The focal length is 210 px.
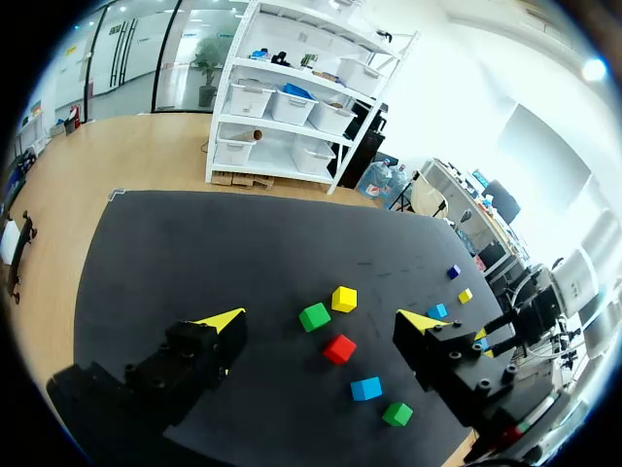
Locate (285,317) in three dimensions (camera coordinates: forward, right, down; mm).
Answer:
(277, -50, 115)

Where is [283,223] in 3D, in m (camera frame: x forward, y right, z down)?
(0.398, -0.073, -0.029)

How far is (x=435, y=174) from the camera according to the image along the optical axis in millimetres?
2896

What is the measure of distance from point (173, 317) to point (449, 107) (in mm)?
3442

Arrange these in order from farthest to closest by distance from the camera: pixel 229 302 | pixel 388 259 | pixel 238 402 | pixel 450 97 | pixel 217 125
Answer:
pixel 450 97, pixel 217 125, pixel 388 259, pixel 229 302, pixel 238 402

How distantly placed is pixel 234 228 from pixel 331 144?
1.710 metres

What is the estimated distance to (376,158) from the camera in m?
2.338

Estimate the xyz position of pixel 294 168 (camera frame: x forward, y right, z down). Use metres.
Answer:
(1.645, -0.212, -0.580)

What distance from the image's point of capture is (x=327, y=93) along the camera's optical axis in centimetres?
151.4

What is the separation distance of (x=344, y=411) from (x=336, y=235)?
0.336 metres

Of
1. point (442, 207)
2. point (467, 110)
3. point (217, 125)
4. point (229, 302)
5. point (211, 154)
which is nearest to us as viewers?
point (229, 302)

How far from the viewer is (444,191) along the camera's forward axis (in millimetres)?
2899

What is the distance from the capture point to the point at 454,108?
6.854 ft

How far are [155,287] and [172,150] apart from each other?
1.946 metres

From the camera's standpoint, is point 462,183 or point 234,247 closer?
point 234,247

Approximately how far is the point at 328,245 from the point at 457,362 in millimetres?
360

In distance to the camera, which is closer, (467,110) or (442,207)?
(442,207)

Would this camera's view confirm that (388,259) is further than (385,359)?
Yes

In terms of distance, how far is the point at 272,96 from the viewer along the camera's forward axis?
1.186 meters

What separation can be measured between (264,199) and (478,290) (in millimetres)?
765

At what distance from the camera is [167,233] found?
0.273m

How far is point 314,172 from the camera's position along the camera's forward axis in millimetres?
1715

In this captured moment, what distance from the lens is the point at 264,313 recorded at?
268 millimetres
